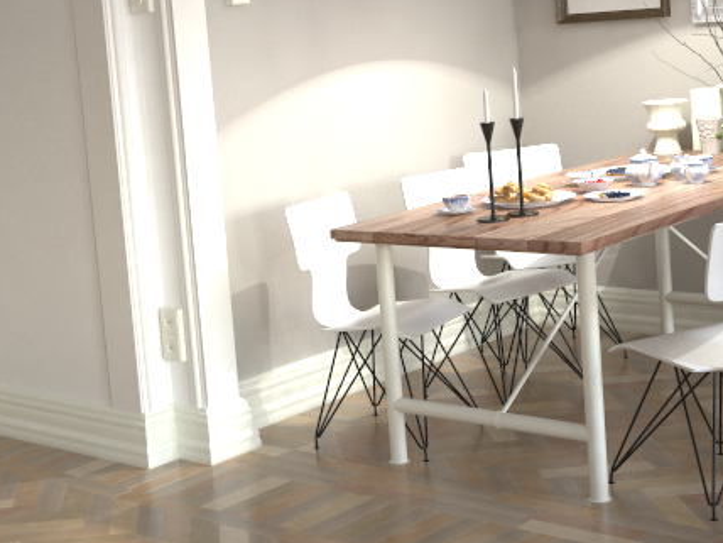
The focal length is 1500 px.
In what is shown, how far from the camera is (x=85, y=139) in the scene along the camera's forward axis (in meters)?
4.75

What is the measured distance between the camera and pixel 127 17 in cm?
464

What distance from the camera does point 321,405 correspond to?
5.42 m

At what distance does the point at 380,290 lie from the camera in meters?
4.61

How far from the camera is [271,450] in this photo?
4.91m

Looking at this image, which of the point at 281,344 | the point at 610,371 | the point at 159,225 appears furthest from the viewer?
the point at 610,371

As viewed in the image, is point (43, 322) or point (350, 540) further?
point (43, 322)

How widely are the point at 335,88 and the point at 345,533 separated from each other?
1908 millimetres

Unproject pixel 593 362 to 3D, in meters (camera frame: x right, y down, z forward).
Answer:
(0.62, 0.24, 4.20)

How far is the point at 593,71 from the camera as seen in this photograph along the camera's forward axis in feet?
20.2

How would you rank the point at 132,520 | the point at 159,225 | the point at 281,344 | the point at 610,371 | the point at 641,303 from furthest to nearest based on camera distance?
the point at 641,303
the point at 610,371
the point at 281,344
the point at 159,225
the point at 132,520

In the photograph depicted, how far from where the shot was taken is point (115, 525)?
168 inches

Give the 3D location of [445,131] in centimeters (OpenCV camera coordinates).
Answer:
(33, -56, 598)

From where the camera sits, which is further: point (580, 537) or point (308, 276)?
point (308, 276)

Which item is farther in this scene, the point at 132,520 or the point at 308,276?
the point at 308,276

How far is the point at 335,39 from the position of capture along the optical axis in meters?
5.43

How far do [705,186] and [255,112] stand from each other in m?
1.48

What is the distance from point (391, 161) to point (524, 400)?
1046 mm

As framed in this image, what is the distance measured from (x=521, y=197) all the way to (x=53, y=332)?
1656 mm

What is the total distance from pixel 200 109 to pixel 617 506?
5.65 ft

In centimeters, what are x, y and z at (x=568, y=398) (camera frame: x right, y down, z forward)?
(70, 43, 532)

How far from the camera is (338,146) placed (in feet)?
18.0

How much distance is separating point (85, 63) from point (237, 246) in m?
0.84
